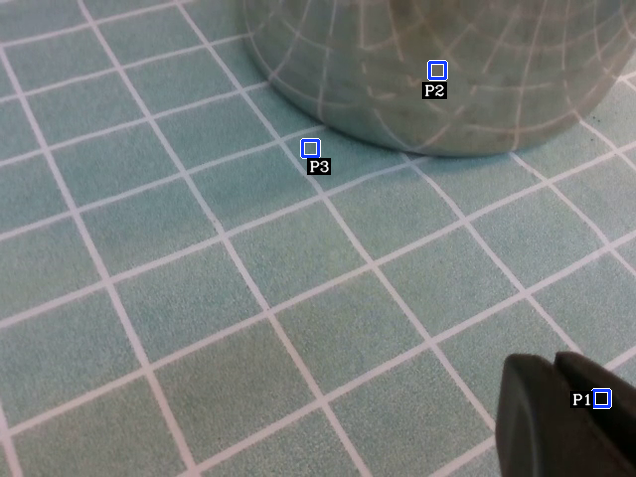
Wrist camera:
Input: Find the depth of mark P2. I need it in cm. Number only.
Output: 25.9
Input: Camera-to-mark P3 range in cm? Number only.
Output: 29.7
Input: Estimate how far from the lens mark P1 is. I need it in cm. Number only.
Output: 9.3
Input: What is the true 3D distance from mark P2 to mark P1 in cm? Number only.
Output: 19.4
